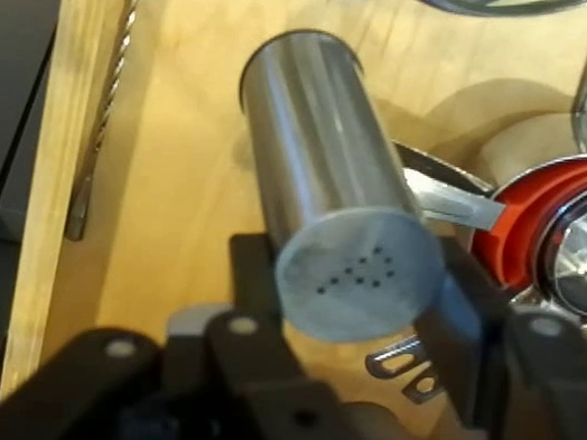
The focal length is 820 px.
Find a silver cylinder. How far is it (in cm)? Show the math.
Pixel: (359, 249)
Edge pixels: (261, 199), (401, 171)
Apparent size = sqrt((401 - 261)^2 + (199 - 171)^2) = 143 px
True size: about 2.9 cm
Depth = focal length * true size / apparent size = 820 * 2.9 / 143 = 16.6 cm
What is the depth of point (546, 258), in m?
0.317
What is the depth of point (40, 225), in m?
0.264
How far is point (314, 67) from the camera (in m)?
0.206
